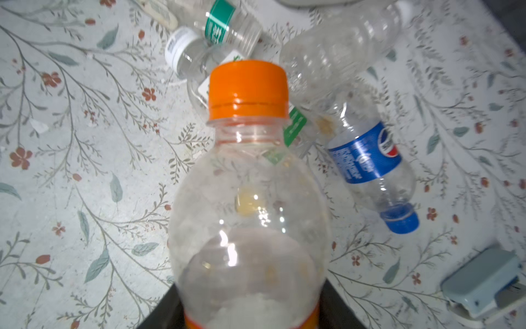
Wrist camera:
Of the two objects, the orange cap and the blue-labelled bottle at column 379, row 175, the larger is the blue-labelled bottle.
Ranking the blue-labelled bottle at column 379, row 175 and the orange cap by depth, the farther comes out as the blue-labelled bottle.
